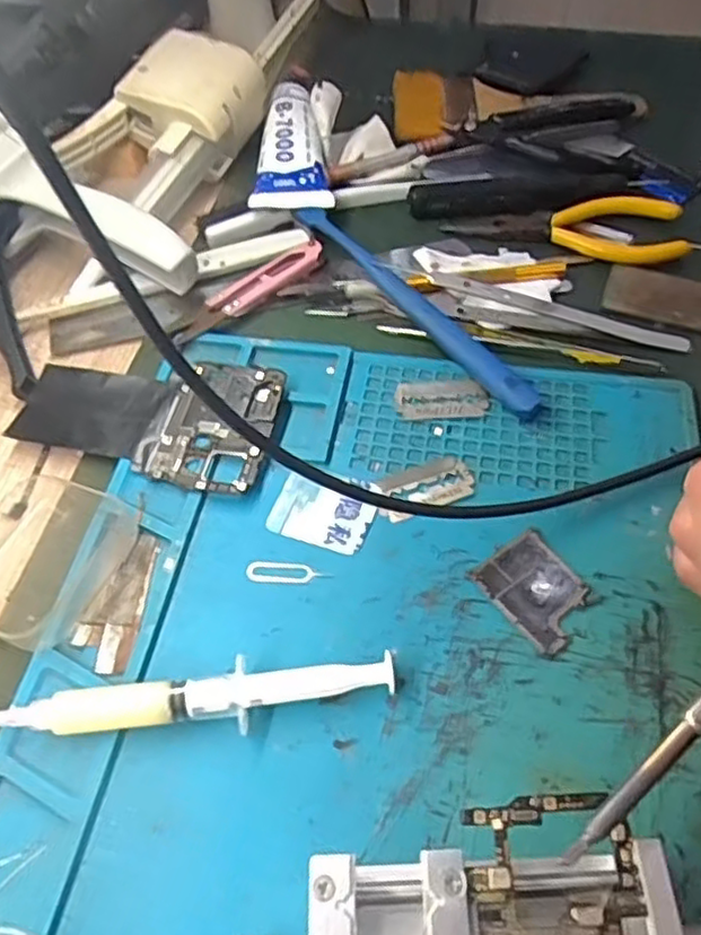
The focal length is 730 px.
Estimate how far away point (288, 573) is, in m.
0.281
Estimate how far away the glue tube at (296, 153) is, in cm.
43.5
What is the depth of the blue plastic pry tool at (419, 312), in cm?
36.1
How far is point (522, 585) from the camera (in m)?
0.274
